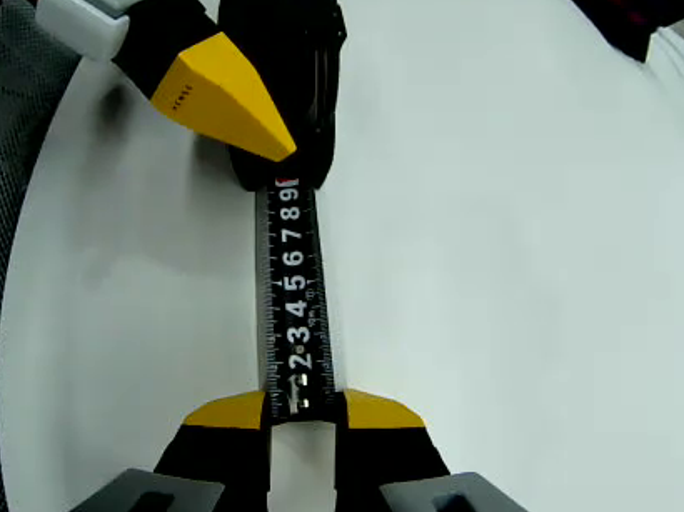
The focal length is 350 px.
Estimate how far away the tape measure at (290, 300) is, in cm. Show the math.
True span ≈ 2.2 cm
Opposite edges: (261, 303), (325, 297)
Span in the image = √((325 - 261)² + (303 - 297)²) = 64 px
Depth = focal length × true span / span in the image = 350 × 2.2 / 64 = 12.0 cm
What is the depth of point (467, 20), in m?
0.212
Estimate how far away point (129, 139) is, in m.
0.170
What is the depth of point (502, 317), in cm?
13.1
